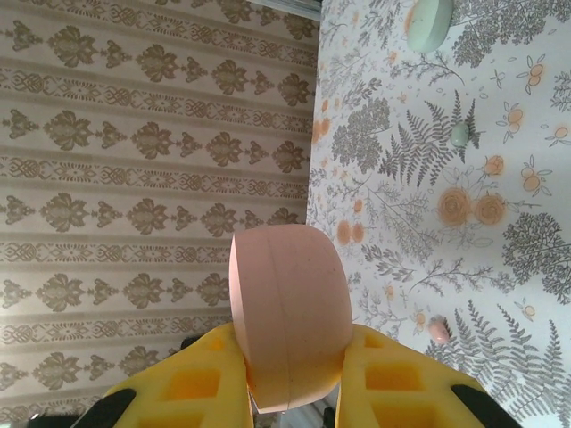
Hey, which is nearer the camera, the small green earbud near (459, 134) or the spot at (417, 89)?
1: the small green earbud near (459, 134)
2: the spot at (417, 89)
1
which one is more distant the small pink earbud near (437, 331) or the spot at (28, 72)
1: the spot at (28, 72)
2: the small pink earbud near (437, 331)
1
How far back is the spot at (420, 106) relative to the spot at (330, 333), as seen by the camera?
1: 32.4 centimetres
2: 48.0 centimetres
1
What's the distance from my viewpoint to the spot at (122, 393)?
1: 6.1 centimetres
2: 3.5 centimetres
1
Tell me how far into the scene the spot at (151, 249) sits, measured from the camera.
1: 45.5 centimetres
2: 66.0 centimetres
2
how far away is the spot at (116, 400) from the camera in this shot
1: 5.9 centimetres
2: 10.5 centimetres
1
